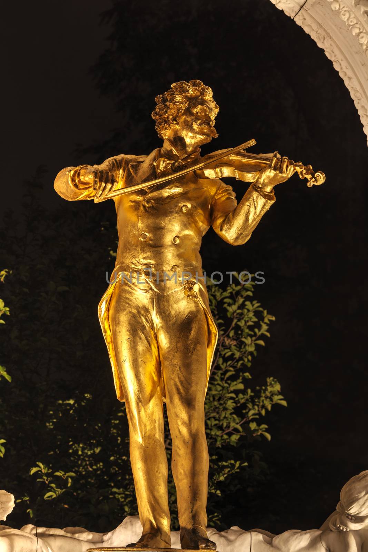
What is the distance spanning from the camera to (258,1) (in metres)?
9.42

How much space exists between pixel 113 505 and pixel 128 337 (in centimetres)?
320

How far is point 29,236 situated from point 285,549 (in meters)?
3.32

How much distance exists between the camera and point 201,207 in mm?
5937

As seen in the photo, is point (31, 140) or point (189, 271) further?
point (31, 140)

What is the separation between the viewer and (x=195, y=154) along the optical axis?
600 centimetres

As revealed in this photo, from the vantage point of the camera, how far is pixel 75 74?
9.34m

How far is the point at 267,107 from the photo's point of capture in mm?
9391

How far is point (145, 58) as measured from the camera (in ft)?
30.9

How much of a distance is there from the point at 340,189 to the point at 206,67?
1115 millimetres

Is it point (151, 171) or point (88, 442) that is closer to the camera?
point (151, 171)

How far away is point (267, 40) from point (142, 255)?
3.94 m

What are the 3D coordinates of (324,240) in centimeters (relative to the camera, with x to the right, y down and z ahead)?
(81, -21, 912)

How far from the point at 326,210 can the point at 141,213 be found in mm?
3534

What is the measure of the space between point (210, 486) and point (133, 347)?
3.46m

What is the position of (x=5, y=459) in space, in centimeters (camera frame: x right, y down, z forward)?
(-98, 101, 872)

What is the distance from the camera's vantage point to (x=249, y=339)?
9086 mm

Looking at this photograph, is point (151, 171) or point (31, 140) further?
point (31, 140)

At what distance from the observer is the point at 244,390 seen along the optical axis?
30.5 ft

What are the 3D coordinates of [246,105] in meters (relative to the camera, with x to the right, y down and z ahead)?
(0.37, -1.02, 9.41)

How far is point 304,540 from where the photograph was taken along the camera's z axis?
6.29 meters
